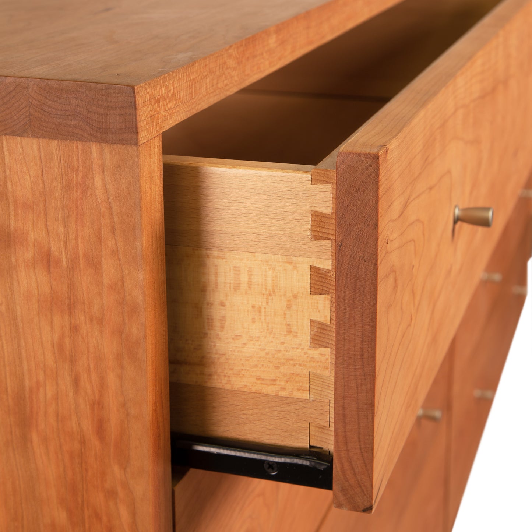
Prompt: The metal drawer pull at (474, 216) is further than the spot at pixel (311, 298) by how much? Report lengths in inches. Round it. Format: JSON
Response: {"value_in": 6}

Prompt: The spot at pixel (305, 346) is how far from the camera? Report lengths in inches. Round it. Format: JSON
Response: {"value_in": 30}

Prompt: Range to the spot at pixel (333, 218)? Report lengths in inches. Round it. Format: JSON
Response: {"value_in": 29}

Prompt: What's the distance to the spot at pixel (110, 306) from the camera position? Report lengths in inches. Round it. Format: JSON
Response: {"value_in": 28}

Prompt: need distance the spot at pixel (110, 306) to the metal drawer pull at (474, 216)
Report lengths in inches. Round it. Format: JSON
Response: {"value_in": 13}

